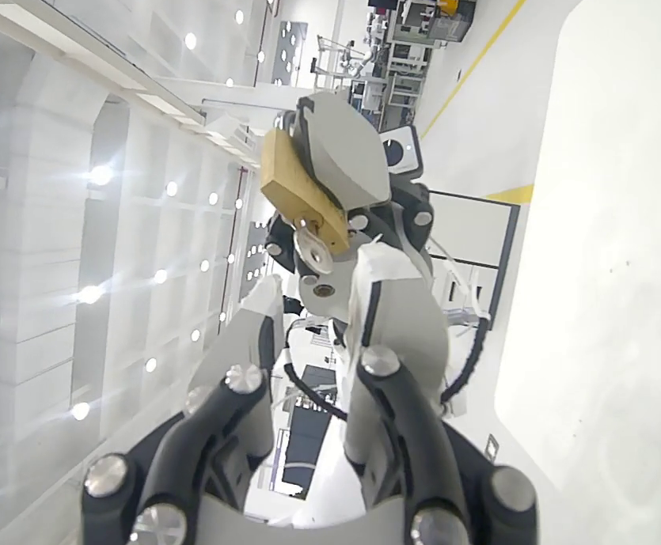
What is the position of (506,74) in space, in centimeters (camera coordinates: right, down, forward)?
(126.5, -142.0, 276.1)

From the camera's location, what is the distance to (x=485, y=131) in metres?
3.009

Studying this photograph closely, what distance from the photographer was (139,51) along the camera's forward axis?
3.552 m

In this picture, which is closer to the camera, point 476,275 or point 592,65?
point 592,65

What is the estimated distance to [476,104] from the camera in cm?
336.5

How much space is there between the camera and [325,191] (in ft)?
0.496

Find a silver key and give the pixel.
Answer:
(315, 251)

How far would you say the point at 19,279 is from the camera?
2789 mm

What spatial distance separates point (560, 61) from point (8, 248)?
360.8 centimetres

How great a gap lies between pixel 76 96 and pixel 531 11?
3547mm

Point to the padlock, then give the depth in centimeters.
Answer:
(296, 184), 13.8 centimeters

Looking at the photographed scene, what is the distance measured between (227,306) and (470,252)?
5347mm

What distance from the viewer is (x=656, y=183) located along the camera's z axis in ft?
1.141

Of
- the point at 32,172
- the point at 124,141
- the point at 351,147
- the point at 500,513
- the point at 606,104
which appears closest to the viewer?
the point at 500,513

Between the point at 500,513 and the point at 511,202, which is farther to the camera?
the point at 511,202

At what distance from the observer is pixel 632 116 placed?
15.41 inches

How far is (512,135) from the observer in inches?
97.41

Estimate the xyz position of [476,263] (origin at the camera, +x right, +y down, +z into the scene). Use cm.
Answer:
(82.1, -6.6, 216.9)

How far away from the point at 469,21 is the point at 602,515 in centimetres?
457.8
